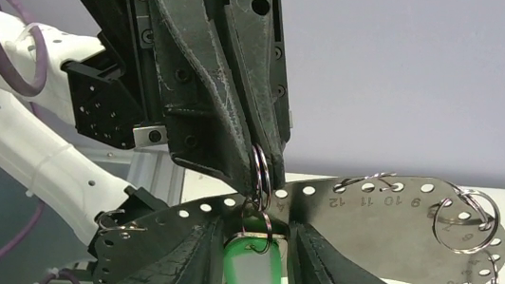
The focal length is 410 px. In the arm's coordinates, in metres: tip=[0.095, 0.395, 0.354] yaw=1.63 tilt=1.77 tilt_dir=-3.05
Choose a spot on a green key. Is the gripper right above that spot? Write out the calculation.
Green key: pixel (252, 269)
Going straight down, the gripper lands at: (254, 231)
Error right in the image ≈ 0.000 m
Error up in the image ≈ -0.012 m
Image right, in the arm's axes = (cos(yaw), sin(yaw)) = (cos(1.63), sin(1.63)) = (-0.059, 0.998)
Image up, in the arm's axes = (-sin(yaw), cos(yaw)) = (-0.998, -0.059)
Move = error right * image right + error up * image up = 0.000 * (-0.059, 0.998) + (-0.012) * (-0.998, -0.059) = (0.012, 0.001) m
New position = tip + move = (0.095, 0.395) + (0.012, 0.001) = (0.107, 0.396) m
Distance to move = sqrt(0.012^2 + 0.001^2) = 0.012 m
Lined up (within 0.02 m)? 0.012 < 0.02, so yes
